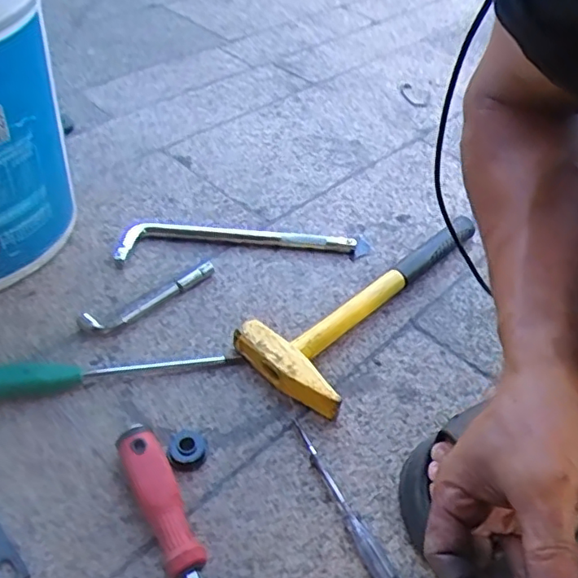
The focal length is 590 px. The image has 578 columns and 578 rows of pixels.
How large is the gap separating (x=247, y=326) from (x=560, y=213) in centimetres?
27.5

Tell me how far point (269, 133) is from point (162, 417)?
44.9 centimetres

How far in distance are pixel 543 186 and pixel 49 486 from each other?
397 millimetres

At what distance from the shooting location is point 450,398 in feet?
1.694

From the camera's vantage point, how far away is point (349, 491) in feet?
1.474

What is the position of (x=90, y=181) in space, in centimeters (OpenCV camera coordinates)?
(-23.5, -12.8, 69.8)

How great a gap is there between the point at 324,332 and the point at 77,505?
0.807 ft

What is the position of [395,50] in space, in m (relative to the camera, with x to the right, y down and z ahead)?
(0.184, -0.413, 1.021)

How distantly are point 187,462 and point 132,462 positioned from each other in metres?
0.046

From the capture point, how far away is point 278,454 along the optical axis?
46.7 cm

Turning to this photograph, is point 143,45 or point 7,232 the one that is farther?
point 143,45

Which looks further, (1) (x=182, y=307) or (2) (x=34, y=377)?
(1) (x=182, y=307)

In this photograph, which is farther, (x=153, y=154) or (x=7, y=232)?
(x=153, y=154)

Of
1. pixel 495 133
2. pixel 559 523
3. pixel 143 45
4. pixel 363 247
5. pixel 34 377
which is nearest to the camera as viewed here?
pixel 559 523

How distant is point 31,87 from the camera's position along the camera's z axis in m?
0.526

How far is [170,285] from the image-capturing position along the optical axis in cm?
59.1

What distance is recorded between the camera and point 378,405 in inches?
19.94

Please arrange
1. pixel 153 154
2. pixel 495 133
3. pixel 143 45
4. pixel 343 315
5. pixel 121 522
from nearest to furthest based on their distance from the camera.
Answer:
pixel 495 133 → pixel 121 522 → pixel 343 315 → pixel 153 154 → pixel 143 45

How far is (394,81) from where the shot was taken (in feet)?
3.034

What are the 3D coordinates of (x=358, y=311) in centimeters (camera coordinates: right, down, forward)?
(6.7, 2.1, 56.4)

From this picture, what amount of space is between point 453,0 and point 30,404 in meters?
1.157

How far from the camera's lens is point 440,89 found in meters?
0.905

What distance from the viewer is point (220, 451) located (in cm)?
46.9
